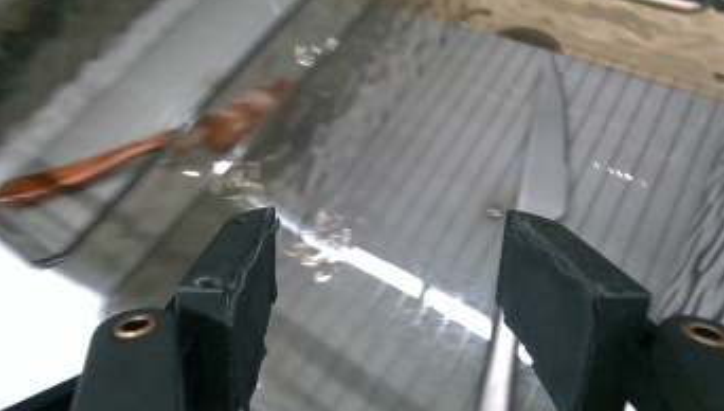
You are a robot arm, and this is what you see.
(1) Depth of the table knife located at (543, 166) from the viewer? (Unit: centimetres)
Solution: 22.5
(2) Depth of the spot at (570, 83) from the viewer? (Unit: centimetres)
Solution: 24.8
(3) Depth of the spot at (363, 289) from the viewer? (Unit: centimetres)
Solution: 20.7
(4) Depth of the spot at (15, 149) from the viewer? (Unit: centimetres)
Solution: 27.6
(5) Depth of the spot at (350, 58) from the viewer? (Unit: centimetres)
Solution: 19.6
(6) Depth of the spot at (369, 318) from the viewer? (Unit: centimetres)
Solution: 20.0
